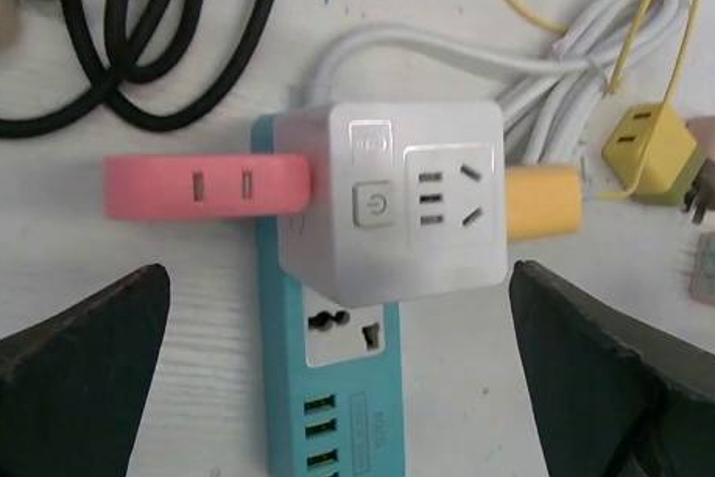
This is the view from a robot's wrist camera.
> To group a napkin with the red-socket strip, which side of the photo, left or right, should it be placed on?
left
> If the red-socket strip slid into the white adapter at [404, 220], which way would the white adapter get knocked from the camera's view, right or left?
right
